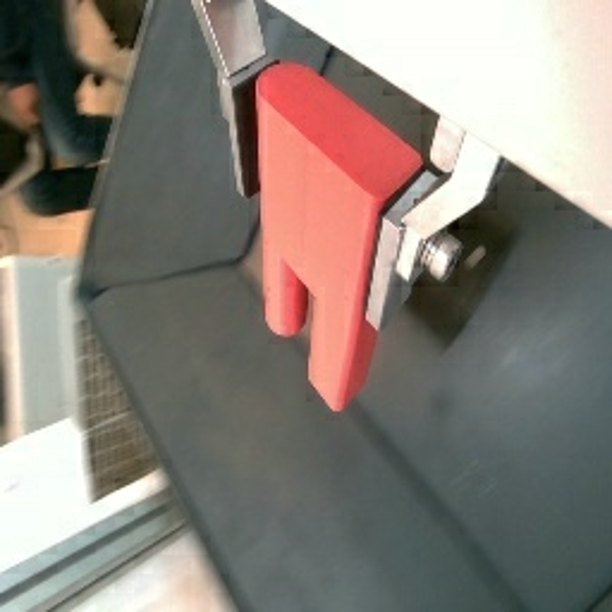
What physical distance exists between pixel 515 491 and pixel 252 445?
0.942 ft

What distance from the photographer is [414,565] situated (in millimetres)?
389

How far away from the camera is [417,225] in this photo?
0.102m

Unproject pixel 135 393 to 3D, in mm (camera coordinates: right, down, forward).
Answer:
(-214, 86, 485)

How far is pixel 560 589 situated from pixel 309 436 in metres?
0.272

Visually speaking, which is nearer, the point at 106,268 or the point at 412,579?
the point at 412,579

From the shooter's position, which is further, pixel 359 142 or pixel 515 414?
pixel 515 414

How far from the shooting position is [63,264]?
771 mm

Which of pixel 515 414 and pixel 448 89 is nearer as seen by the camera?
pixel 448 89

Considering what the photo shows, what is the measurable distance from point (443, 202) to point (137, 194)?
1.671 feet

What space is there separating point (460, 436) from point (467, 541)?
86mm

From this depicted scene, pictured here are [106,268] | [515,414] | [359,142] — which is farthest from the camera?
[106,268]

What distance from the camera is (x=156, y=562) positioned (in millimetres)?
463

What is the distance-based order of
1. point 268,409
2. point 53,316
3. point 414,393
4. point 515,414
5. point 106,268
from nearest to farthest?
point 515,414 < point 414,393 < point 268,409 < point 106,268 < point 53,316

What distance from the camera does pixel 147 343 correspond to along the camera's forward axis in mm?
518

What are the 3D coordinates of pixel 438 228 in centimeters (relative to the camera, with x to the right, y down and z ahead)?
(3.8, -1.6, 10.2)

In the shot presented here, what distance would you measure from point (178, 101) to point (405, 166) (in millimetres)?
454

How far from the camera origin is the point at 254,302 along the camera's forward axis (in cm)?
54.1

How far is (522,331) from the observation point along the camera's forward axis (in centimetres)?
37.3

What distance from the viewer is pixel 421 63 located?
0.244 feet

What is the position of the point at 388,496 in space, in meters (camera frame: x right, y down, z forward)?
(0.101, 0.161, 0.419)

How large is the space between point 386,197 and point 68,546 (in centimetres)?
44.1

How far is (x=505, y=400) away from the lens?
382 mm
